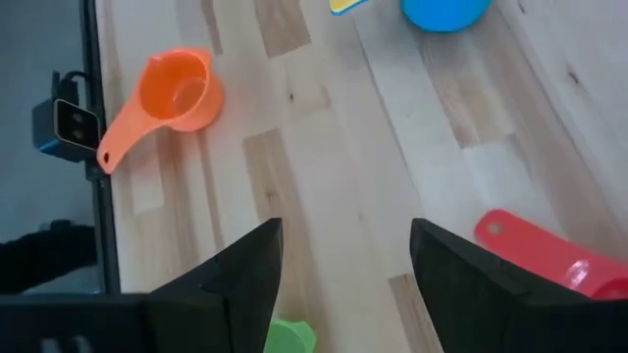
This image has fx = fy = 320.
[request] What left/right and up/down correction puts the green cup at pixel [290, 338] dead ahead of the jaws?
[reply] Left: 3.1cm, down: 13.5cm
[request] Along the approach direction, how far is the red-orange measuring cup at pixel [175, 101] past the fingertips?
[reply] 22.1cm
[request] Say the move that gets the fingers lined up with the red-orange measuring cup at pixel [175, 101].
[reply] Left: 15.1cm, up: 1.8cm
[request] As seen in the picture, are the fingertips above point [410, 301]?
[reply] Yes
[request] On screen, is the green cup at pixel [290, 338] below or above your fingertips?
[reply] Below
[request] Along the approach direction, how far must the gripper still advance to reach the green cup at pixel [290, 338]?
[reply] 8.0cm
